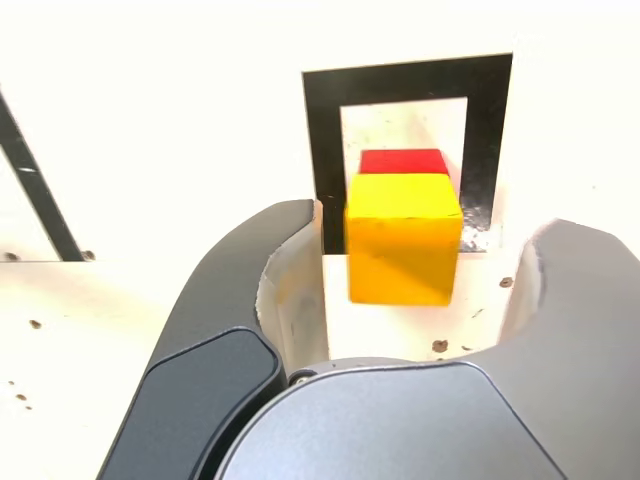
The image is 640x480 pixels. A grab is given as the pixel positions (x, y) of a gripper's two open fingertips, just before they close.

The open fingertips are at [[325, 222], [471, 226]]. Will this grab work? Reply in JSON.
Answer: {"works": true}

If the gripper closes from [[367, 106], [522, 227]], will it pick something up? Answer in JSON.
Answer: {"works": false, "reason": "slips"}

